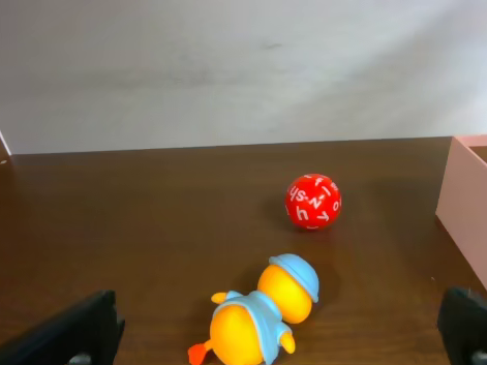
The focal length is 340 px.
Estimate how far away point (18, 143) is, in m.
0.655
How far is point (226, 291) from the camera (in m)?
0.329
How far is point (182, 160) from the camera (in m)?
0.597
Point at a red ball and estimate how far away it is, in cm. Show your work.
Location: (313, 201)
Opposite edges: (285, 201), (340, 201)
Size in pixels = 340 - 285 = 55 px
Real size ≈ 6.2 cm
Distance from the camera = focal length · real size / size in pixels = 340 · 6.2 / 55 = 38.3 cm
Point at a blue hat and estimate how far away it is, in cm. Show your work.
Location: (295, 265)
Opposite edges: (280, 255), (318, 289)
Size in pixels = √((318 - 280)² + (289 - 255)²) = 51 px
Real size ≈ 4.3 cm
Distance from the camera = focal length · real size / size in pixels = 340 · 4.3 / 51 = 28.7 cm
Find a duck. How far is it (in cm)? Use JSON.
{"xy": [248, 329], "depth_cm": 23.9}
